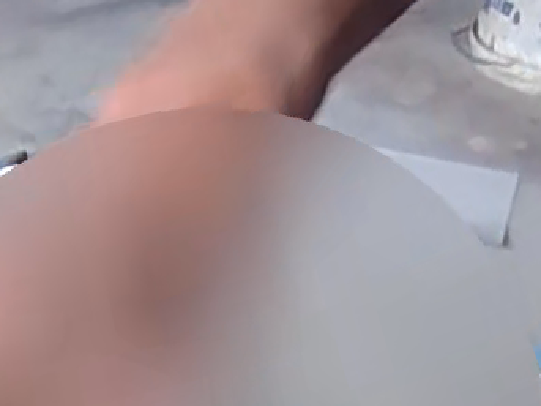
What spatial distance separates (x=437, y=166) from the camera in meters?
1.452

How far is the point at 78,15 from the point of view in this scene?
2091 millimetres

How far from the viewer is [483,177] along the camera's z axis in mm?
1450

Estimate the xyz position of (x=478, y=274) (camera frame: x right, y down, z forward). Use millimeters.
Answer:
(292, 101, 1332)

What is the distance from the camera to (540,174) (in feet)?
4.929

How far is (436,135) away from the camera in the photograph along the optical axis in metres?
1.566

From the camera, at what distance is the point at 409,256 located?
129.9 cm

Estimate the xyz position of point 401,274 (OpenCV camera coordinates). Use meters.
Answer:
(0.180, 0.099, 1.297)

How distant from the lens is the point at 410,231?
130.3 cm

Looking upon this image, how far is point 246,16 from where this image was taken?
0.286m

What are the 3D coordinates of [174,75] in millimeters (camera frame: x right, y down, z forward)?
(-29, -38, 279)

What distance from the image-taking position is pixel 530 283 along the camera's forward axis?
4.423 ft
